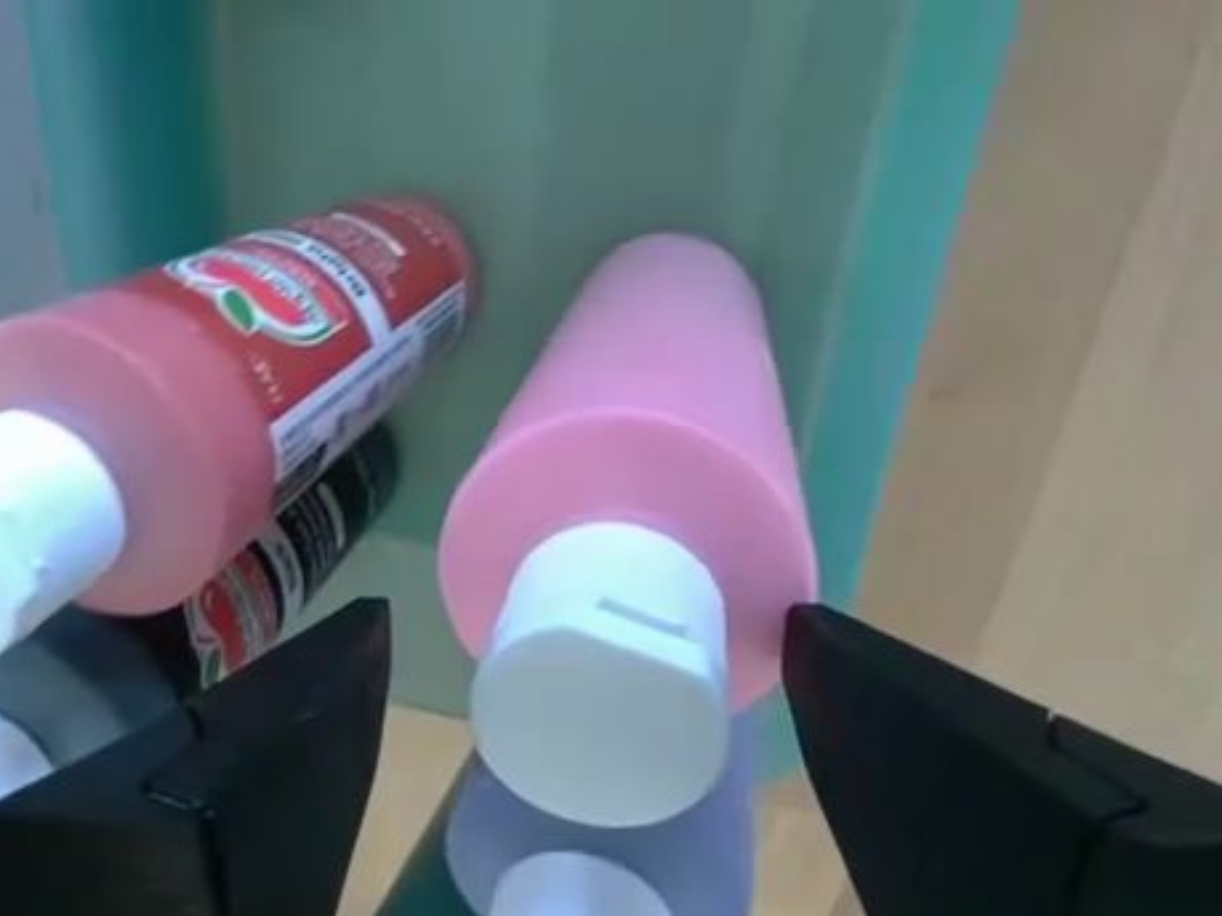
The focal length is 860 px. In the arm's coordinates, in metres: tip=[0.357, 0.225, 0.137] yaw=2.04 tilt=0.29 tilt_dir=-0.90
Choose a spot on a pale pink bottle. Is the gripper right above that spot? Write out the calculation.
Pale pink bottle: at (632, 533)
Going straight down, the gripper lands at: (585, 637)
Error right in the image ≈ 0.005 m
Error up in the image ≈ 0.015 m
Image right, in the arm's axes = (cos(yaw), sin(yaw)) = (cos(2.04), sin(2.04)) = (-0.452, 0.892)
Image up, in the arm's axes = (-sin(yaw), cos(yaw)) = (-0.892, -0.452)
Move = error right × image right + error up × image up = 0.005 × (-0.452, 0.892) + 0.015 × (-0.892, -0.452) = (-0.016, -0.002) m
New position = tip + move = (0.357, 0.225) + (-0.016, -0.002) = (0.341, 0.223) m
Length of the move = √((-0.016)² + (-0.002)²) = 0.016 m
Lined up (within 0.02 m)? 0.016 < 0.02, so yes
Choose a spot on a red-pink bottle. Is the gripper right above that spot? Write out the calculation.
Red-pink bottle: at (193, 347)
Going straight down, the gripper lands at: (585, 637)
Error right in the image ≈ -0.063 m
Error up in the image ≈ 0.031 m
Image right, in the arm's axes = (cos(yaw), sin(yaw)) = (cos(2.04), sin(2.04)) = (-0.452, 0.892)
Image up, in the arm's axes = (-sin(yaw), cos(yaw)) = (-0.892, -0.452)
Move = error right × image right + error up × image up = -0.063 × (-0.452, 0.892) + 0.031 × (-0.892, -0.452) = (0.001, -0.070) m
New position = tip + move = (0.357, 0.225) + (0.001, -0.070) = (0.358, 0.155) m
Length of the move = √(0.001² + (-0.070)²) = 0.070 m
Lined up (within 0.02 m)? 0.070 ≥ 0.02, so no
